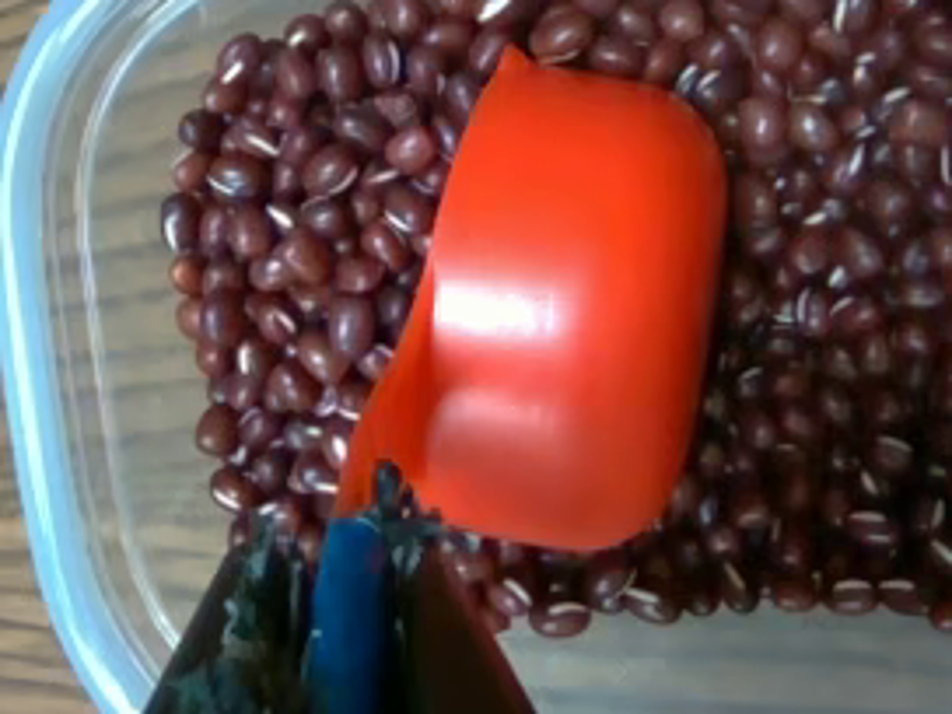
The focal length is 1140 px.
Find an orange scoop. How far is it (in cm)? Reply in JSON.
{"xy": [530, 418], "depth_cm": 13.3}
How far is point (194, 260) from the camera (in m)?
0.16
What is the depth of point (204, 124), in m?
0.16
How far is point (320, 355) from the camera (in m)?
0.15
